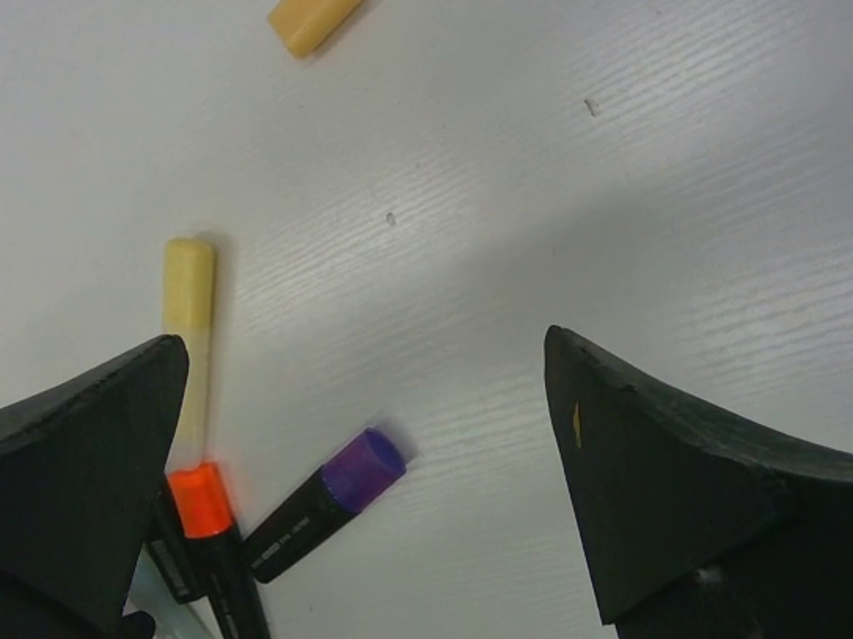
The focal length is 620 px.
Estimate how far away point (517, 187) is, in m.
0.25
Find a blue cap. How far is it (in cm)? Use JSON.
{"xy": [369, 462], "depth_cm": 26.9}
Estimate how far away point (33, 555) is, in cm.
8.5
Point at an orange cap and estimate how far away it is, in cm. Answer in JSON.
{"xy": [198, 489], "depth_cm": 30.8}
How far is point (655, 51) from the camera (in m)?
0.22
